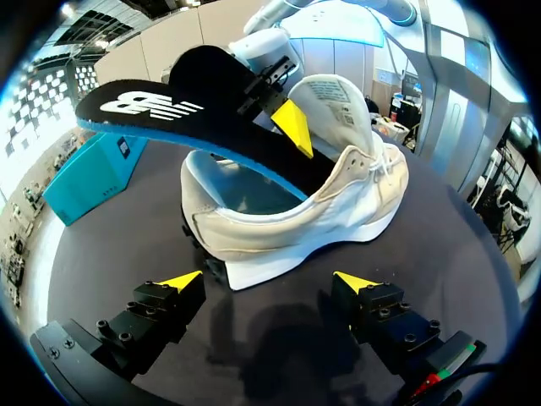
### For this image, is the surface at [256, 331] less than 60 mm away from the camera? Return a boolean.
false

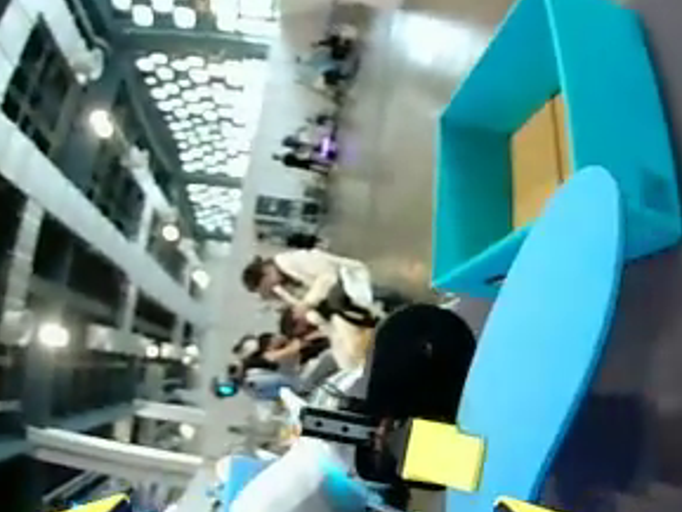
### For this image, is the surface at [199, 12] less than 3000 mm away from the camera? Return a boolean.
false

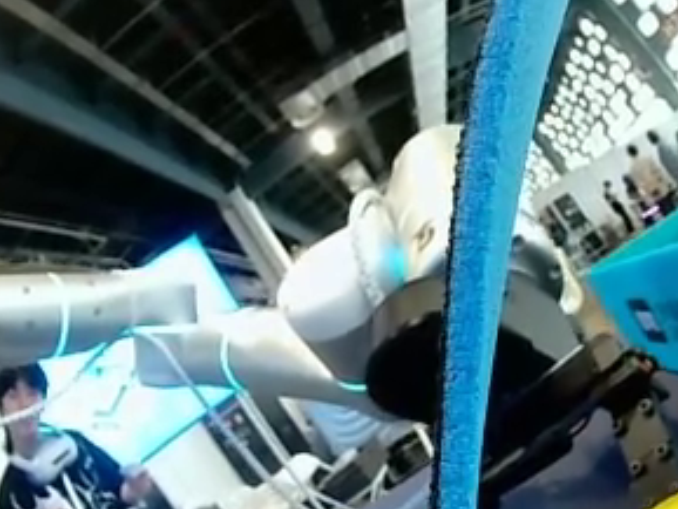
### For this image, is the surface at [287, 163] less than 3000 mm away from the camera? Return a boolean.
false

